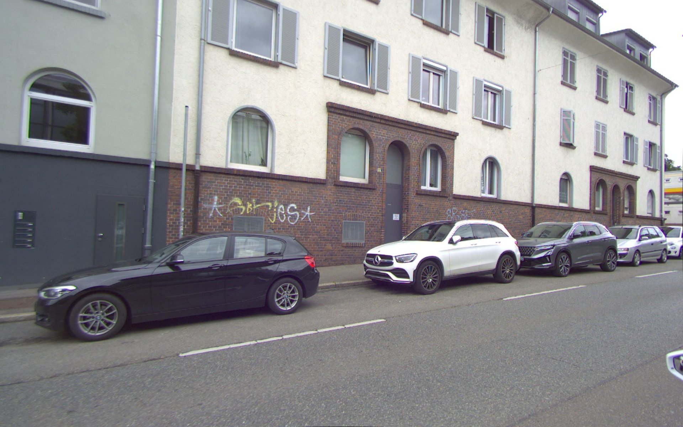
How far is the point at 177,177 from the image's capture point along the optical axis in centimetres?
899

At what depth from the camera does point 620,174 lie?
21.8 metres

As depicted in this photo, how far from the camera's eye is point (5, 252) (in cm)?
733

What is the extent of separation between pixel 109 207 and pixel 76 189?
28.8 inches

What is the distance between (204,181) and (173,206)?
0.97 meters

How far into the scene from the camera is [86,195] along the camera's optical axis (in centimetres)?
805

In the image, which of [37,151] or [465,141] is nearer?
[37,151]

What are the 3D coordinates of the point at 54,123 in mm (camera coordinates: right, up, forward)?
(-9548, 2937, 11542)

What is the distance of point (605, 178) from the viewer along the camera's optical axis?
20.7 metres

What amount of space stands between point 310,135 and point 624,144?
22575 millimetres

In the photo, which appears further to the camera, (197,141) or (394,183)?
(394,183)

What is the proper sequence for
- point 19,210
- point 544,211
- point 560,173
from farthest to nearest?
1. point 560,173
2. point 544,211
3. point 19,210

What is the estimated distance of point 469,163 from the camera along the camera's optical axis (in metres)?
14.8

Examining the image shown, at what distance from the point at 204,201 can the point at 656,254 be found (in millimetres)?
17358

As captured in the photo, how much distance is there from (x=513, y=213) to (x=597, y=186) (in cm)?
863

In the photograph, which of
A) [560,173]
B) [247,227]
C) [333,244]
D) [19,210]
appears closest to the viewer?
[19,210]

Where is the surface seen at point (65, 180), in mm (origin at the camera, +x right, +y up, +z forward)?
(-6220, 769, 7828)

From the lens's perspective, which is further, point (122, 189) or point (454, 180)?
point (454, 180)

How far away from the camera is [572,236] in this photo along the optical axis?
10935 millimetres

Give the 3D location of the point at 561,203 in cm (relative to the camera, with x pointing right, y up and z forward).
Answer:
(1134, 63, 1822)

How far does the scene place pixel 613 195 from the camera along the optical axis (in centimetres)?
2152

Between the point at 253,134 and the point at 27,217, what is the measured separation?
18.5 ft

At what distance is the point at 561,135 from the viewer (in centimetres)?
1831
